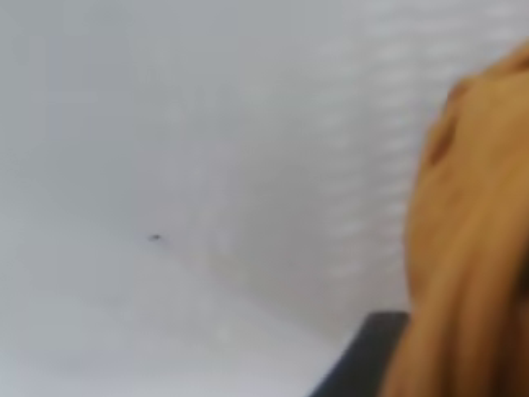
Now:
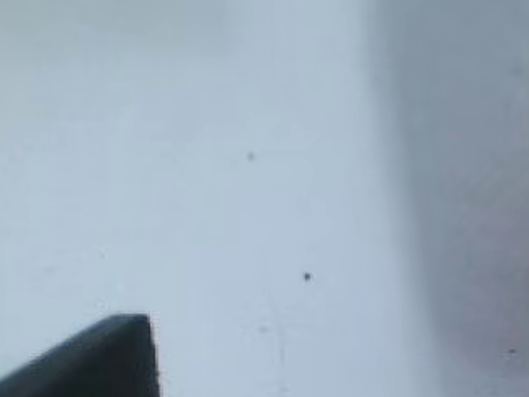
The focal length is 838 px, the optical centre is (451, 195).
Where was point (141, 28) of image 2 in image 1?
out of view
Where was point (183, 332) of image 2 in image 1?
out of view
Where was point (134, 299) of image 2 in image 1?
out of view
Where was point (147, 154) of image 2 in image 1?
out of view
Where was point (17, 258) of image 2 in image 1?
out of view
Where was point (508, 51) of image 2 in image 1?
out of view
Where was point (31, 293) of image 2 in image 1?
out of view
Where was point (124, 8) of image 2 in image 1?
out of view
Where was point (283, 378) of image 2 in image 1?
out of view
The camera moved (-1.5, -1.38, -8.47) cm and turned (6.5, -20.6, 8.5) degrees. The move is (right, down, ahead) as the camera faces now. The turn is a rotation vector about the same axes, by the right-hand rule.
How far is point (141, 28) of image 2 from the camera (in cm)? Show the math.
Match in image 1: out of view, so can't triangulate
Estimated depth ≈ 23.3 cm
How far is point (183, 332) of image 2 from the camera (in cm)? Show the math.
Match in image 1: out of view, so can't triangulate
Estimated depth ≈ 26.2 cm
